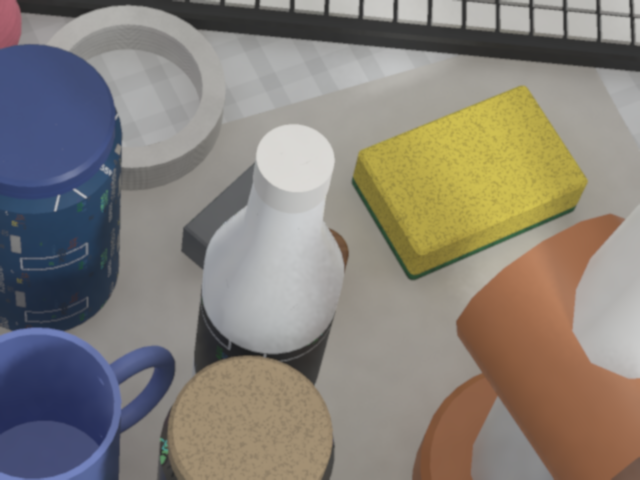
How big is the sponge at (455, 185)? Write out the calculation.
Real size ≈ 10.7 cm
Opposite edges: (374, 221), (561, 139)
Apparent size = √((561 - 374)² + (221 - 139)²) = 204 px
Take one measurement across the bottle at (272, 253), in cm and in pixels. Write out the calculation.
Real size ≈ 5.7 cm
Opposite edges: (208, 246), (342, 262)
Apparent size = √((342 - 208)² + (262 - 246)²) = 135 px
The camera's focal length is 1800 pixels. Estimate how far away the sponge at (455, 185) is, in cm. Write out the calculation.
Distance from the camera = focal length × real size / apparent size = 1800 × 10.7 / 204 = 94.4 cm
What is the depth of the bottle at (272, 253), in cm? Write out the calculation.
Distance from the camera = focal length × real size / apparent size = 1800 × 5.7 / 135 = 76.0 cm
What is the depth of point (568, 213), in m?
0.958
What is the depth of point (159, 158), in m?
0.921
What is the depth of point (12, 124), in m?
0.774
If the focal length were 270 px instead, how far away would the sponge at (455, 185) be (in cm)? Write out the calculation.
Distance from the camera = focal length × real size / apparent size = 270 × 10.7 / 204 = 14.2 cm
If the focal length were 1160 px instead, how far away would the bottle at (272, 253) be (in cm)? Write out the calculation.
Distance from the camera = focal length × real size / apparent size = 1160 × 5.7 / 135 = 49.0 cm
